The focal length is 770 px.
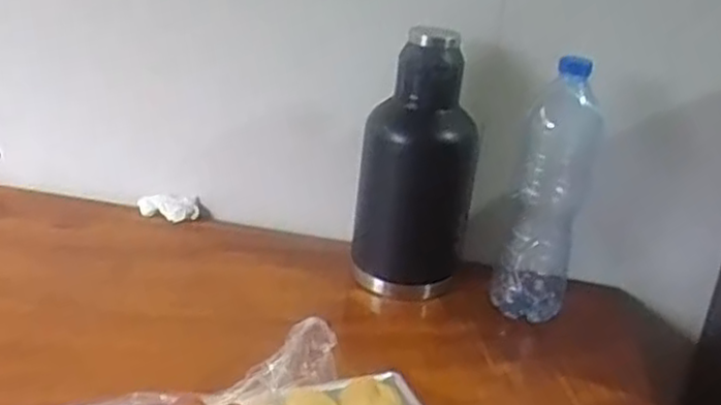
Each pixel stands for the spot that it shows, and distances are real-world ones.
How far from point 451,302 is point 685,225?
0.334 metres

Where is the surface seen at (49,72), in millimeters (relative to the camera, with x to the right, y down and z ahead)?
(-394, -164, 972)

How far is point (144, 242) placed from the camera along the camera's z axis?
0.916 meters

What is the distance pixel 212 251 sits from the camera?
0.899 meters

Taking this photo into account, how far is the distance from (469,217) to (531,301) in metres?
0.144

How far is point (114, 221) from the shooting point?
96.3 cm

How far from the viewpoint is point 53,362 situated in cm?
69.7

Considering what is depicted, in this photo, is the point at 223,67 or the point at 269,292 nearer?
the point at 269,292

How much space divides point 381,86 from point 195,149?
0.850 feet

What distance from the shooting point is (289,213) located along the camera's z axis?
37.68 inches

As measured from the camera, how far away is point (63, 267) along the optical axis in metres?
0.843

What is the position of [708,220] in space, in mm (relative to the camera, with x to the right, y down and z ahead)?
(428, 22, 945)

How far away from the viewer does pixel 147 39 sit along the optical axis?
935 mm

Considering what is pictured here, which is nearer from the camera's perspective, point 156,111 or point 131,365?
point 131,365

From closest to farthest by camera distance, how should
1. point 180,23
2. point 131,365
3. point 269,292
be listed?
point 131,365 → point 269,292 → point 180,23

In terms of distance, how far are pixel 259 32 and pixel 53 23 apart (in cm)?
26.5

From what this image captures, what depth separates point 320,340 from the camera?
2.321 ft

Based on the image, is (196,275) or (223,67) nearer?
(196,275)

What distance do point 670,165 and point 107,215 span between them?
0.716 meters

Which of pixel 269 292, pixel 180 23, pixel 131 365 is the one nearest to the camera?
pixel 131 365

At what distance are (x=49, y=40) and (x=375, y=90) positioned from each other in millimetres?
419

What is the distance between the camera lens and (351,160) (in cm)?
91.1

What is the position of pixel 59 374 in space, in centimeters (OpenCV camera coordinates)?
(-27.0, 15.4, 69.0)
